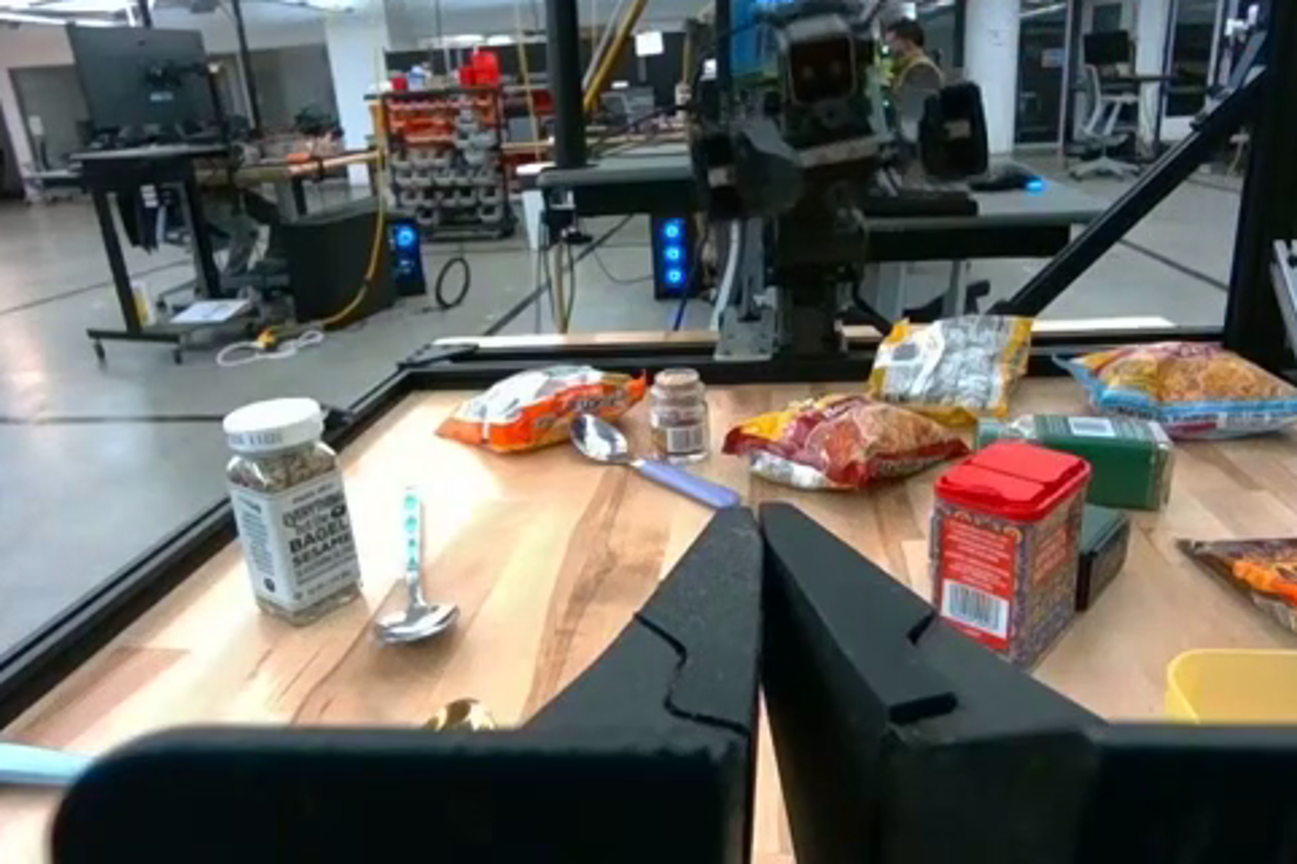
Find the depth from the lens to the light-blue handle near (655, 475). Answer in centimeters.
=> It's roughly 58.5 centimeters from the lens.
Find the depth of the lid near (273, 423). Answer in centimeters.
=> It's roughly 42.5 centimeters from the lens.
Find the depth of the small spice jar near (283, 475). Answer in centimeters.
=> It's roughly 42.8 centimeters from the lens.
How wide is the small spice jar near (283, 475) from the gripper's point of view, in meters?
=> Approximately 0.054 meters.
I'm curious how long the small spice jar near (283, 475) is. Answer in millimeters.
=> close to 114 millimeters
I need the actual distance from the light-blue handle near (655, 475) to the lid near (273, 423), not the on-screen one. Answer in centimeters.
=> Just about 24.7 centimeters.
